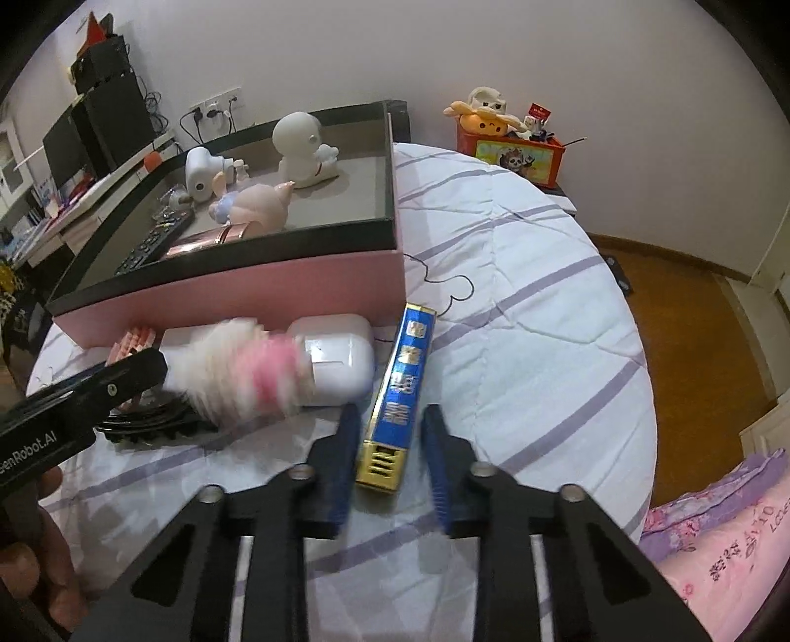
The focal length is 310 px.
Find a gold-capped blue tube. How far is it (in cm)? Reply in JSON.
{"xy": [388, 435], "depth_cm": 10.6}
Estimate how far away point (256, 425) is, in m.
0.124
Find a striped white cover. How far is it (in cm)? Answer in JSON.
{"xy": [536, 373], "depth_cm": 12.6}
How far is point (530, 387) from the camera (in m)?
0.123
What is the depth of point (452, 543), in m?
0.091
